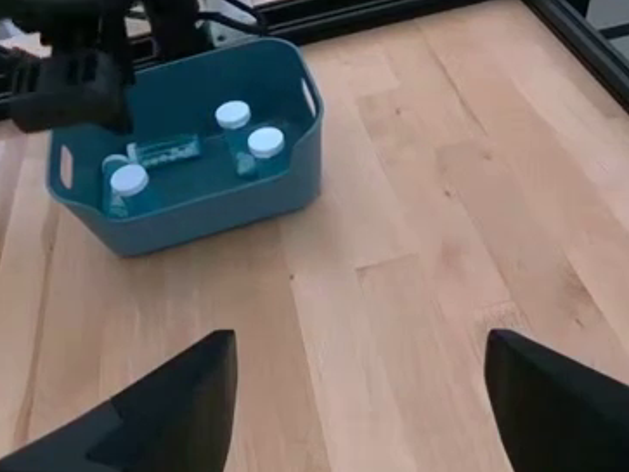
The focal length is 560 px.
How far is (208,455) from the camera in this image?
0.276 ft

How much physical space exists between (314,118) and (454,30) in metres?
0.25

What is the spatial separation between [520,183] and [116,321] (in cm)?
31.9

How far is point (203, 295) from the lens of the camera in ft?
1.33

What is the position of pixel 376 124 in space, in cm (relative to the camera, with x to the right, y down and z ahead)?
(5.5, -9.9, 50.3)

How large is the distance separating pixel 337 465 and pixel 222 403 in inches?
9.65

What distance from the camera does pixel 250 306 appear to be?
1.291 feet

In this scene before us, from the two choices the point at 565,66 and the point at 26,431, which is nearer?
the point at 26,431

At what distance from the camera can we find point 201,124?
0.51 meters

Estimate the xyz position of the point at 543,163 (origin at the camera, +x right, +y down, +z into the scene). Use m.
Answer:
(0.178, -0.056, 0.441)

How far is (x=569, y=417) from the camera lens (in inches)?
3.02

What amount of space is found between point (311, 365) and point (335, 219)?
0.12 meters

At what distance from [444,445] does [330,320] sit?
109 mm

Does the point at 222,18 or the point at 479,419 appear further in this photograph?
the point at 222,18

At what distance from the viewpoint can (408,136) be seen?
19.16 inches

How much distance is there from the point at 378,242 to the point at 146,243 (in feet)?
0.57

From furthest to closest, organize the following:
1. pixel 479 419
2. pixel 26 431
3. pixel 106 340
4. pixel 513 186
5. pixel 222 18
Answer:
pixel 222 18 → pixel 513 186 → pixel 106 340 → pixel 26 431 → pixel 479 419

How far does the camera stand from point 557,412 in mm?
80

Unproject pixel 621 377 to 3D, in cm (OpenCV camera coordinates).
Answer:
(17.7, 8.2, 32.1)

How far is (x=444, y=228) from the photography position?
1.359 feet

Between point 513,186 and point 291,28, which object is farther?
point 291,28

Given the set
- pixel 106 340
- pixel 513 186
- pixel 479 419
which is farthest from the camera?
pixel 513 186

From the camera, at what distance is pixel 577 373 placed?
0.08 metres
